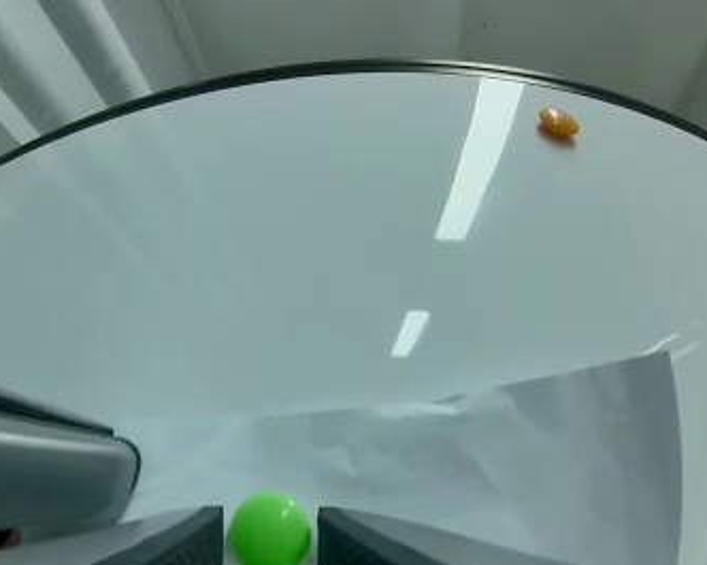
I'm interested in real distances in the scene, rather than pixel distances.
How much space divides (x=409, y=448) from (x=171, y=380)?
104mm

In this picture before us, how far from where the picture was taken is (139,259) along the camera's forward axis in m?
0.16

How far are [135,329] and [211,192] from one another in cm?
9.5

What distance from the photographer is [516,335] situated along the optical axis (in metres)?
0.14

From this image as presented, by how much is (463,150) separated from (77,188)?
0.28m

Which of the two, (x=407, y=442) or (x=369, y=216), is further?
(x=369, y=216)

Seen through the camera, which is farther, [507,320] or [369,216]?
[369,216]

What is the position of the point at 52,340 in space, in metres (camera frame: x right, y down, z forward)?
(-0.169, 0.026, 0.129)

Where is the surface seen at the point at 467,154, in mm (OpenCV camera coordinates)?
(70, -78, 199)

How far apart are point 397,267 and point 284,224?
0.203ft

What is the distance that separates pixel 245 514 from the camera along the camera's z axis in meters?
0.10

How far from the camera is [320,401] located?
119 mm

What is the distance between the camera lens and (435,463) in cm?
10.8

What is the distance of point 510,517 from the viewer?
0.10 metres

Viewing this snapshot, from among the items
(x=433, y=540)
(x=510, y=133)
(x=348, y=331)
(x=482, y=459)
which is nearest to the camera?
(x=433, y=540)

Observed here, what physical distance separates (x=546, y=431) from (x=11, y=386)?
274 millimetres

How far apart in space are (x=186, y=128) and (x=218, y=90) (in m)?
0.06

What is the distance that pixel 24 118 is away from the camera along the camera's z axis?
468mm

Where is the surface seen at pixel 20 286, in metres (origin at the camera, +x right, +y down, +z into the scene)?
(-0.229, -0.009, 0.151)

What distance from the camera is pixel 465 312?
0.14 meters

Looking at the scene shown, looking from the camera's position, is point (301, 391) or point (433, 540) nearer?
point (433, 540)

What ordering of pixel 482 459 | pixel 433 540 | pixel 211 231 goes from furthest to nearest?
pixel 211 231 > pixel 482 459 > pixel 433 540

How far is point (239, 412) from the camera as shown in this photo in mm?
115
